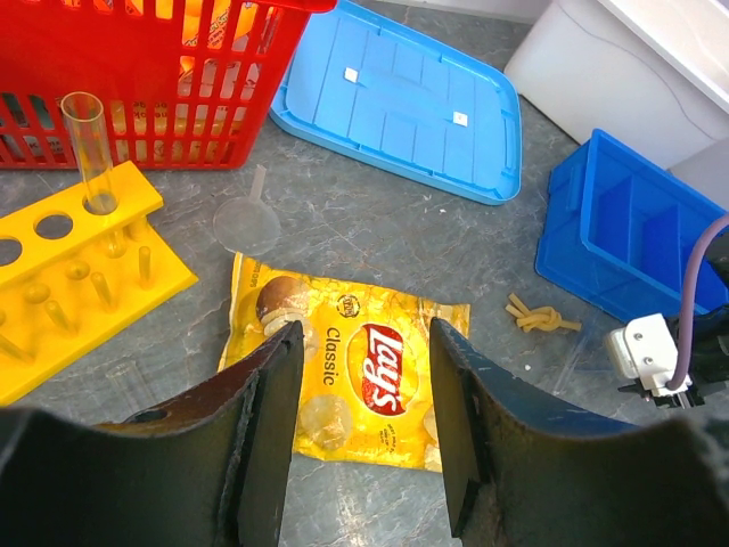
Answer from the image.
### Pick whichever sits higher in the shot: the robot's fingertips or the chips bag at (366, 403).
the robot's fingertips

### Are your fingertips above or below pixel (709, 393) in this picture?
above

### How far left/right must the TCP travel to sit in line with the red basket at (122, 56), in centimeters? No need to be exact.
15 centimeters to the left

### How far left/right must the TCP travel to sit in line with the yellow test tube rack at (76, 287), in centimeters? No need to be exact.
23 centimeters to the left

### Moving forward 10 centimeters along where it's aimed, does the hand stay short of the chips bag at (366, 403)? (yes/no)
no

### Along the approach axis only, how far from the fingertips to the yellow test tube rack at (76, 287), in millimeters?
137 millimeters

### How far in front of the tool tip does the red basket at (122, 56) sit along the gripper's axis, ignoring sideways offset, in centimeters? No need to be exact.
21 centimeters

